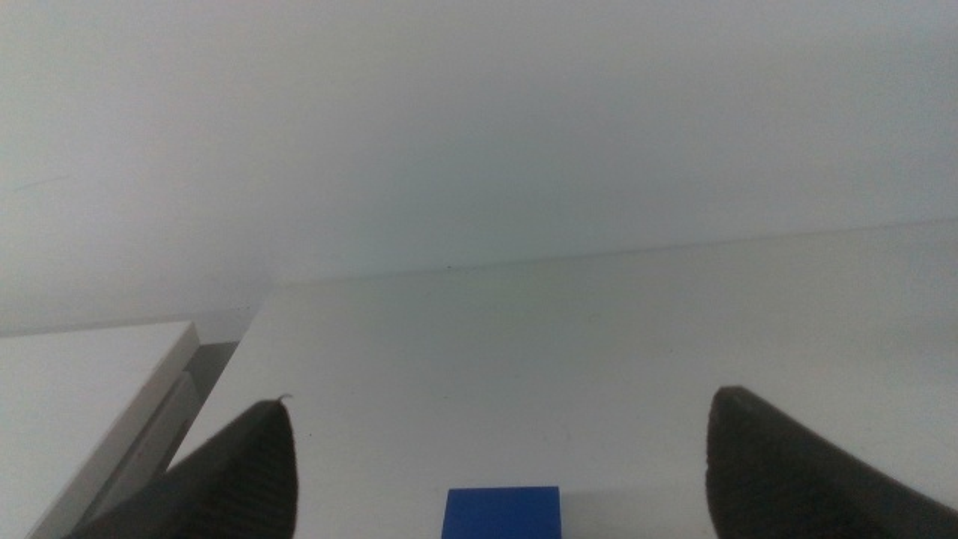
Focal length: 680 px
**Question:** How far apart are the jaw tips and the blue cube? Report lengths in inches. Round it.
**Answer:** 7

